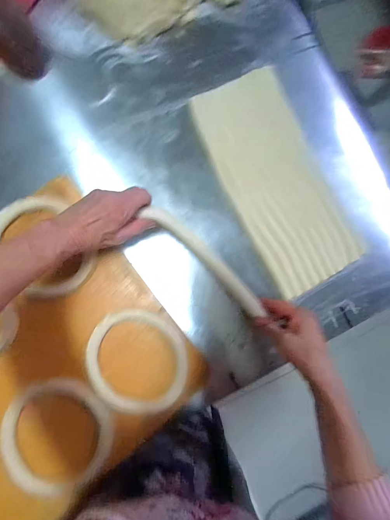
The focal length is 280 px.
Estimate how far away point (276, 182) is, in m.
0.481
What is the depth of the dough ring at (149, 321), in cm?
44.3
